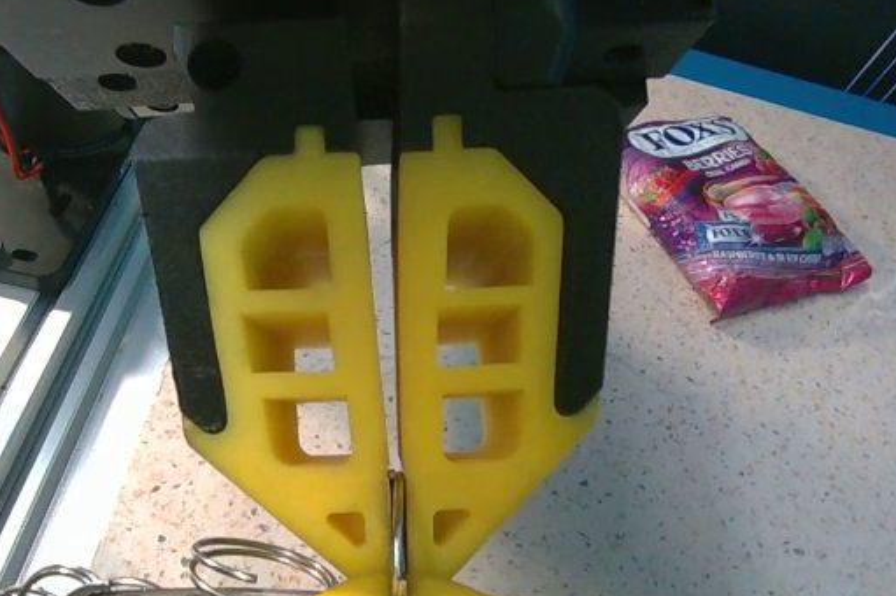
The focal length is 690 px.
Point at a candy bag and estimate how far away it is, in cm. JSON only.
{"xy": [751, 239], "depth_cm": 39.0}
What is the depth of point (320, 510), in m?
0.09
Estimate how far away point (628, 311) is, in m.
0.38
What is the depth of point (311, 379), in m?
0.09
